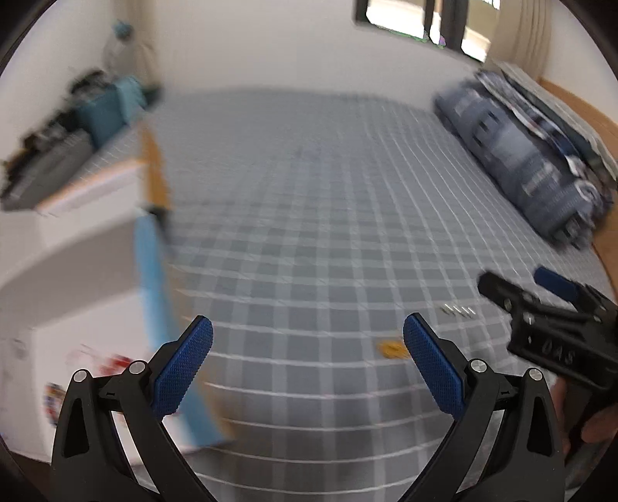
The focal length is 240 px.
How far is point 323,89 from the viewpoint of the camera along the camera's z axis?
92.9cm

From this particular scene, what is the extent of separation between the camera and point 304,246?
0.356m

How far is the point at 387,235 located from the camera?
1.271ft

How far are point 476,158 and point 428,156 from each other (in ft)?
0.952

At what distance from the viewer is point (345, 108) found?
33.38 inches

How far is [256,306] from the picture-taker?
278 millimetres

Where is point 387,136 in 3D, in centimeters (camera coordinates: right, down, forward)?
(28.6, -41.7, 74.2)

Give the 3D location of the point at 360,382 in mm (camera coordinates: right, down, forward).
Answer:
(57, 139, 225)

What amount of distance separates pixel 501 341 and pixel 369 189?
402 mm

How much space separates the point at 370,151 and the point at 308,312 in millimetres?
558

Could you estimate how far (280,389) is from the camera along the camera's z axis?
8.51 inches

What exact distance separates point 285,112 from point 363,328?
0.837 metres

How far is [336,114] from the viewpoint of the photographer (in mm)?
815

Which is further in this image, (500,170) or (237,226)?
(500,170)

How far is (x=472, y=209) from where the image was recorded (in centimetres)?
48.9

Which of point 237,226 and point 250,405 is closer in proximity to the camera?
point 250,405

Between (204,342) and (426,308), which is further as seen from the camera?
(426,308)
